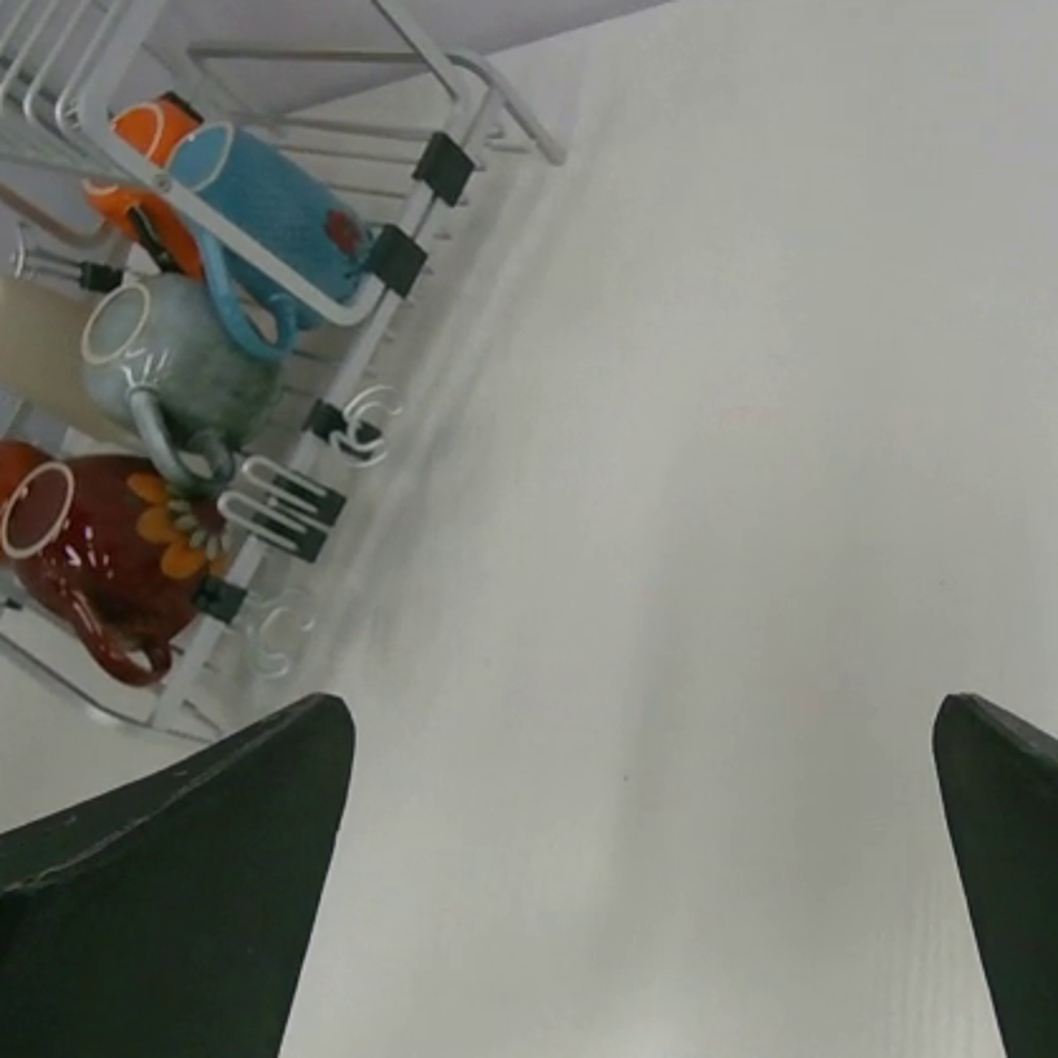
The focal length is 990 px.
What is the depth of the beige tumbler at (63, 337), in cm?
60.9
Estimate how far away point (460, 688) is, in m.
0.522
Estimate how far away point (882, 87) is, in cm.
53.1
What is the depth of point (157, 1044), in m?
0.092
